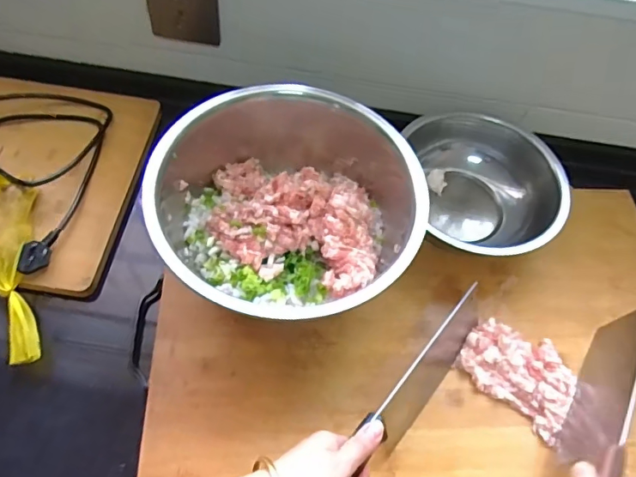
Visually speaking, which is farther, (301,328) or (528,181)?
(528,181)

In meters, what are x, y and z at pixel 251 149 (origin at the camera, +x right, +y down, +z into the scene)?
(-0.105, -0.141, 0.758)

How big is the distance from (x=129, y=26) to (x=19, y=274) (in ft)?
1.82

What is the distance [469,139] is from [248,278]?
0.32m

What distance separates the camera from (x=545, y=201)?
0.57 metres

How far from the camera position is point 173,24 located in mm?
590

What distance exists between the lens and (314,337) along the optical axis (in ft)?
1.69

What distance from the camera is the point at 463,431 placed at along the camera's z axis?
1.601ft

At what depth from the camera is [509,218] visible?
0.59 meters

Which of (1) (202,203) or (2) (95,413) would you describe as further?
(1) (202,203)

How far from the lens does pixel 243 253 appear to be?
50.8 centimetres

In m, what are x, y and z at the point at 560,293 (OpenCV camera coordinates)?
(0.283, 0.065, 0.573)

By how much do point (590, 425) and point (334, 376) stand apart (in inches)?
10.00

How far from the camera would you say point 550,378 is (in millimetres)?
498

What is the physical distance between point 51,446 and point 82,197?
28.7 cm

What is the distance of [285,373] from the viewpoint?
496mm

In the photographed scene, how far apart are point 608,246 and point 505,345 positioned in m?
0.21

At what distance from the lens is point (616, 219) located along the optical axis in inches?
24.70

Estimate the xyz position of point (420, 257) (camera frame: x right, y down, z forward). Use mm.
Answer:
(118, 22, 561)

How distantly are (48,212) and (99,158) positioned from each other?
9.9 cm

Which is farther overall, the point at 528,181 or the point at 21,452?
the point at 528,181
